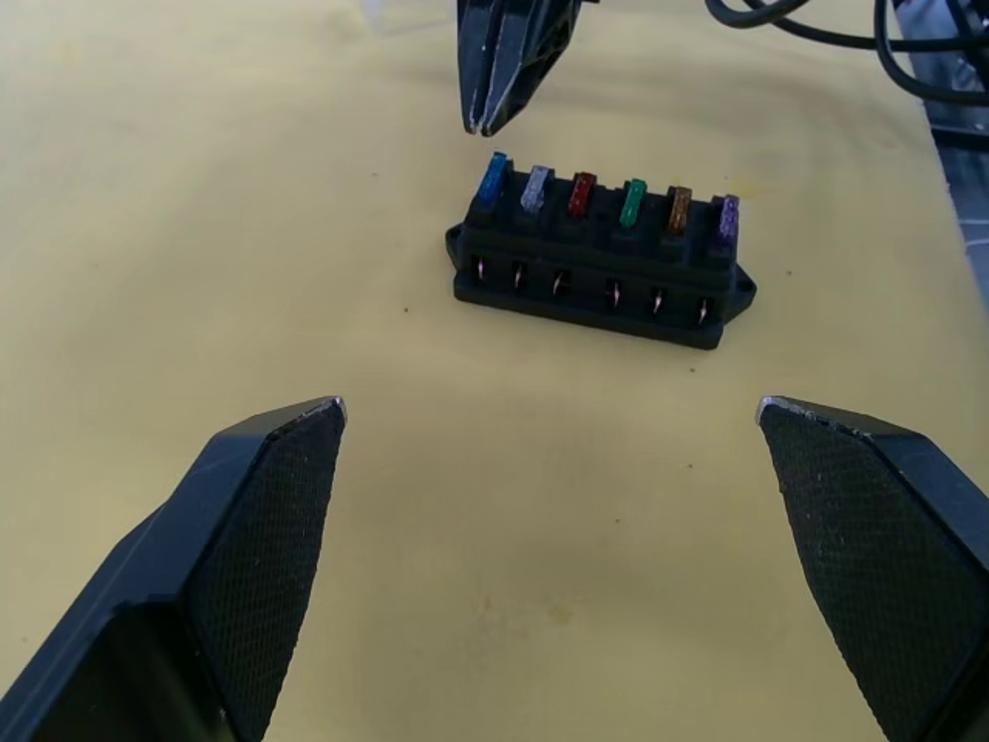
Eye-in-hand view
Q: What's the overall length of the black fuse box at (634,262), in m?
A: 0.102 meters
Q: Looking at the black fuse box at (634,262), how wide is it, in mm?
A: 46 millimeters
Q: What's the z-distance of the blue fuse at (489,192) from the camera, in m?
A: 0.201 meters
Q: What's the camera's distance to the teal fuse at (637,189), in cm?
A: 19.5 centimeters
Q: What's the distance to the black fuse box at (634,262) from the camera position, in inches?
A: 7.7 inches
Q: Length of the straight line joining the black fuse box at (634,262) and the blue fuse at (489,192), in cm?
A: 5.2 centimeters
